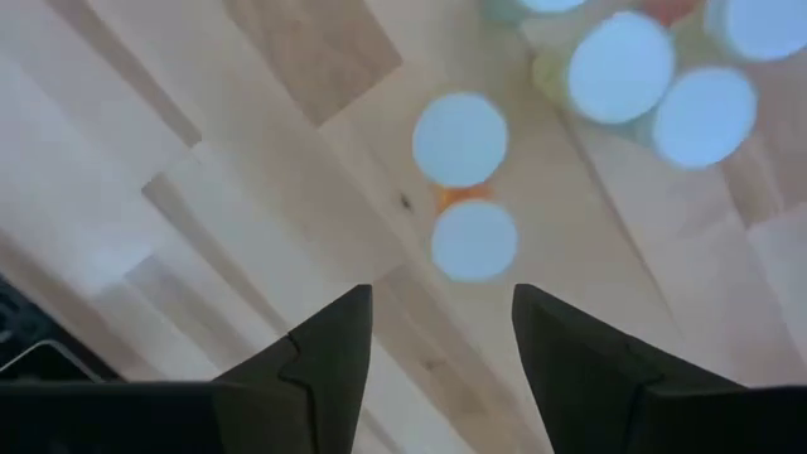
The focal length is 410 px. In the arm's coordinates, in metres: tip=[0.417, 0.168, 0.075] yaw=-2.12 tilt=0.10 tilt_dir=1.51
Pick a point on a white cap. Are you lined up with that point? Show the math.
White cap: pixel (460, 130)
Going straight down, the gripper lands at: (446, 263)
Offset right in the image ~ 0.002 m
Offset up in the image ~ 0.040 m
Image right, in the arm's axes = (cos(yaw), sin(yaw)) = (cos(-2.12), sin(-2.12)) = (-0.522, -0.853)
Image up, in the arm's axes = (-sin(yaw), cos(yaw)) = (0.853, -0.522)
Move = offset right * image right + offset up * image up = 0.002 * (-0.522, -0.853) + 0.040 * (0.853, -0.522) = (0.033, -0.023) m
Target = tip + move = (0.417, 0.168) + (0.033, -0.023) = (0.450, 0.145) m
Length of the move = sqrt(0.033**2 + (-0.023)**2) = 0.040 m
Lined up (within 0.02 m)? 0.040 >= 0.02, so no
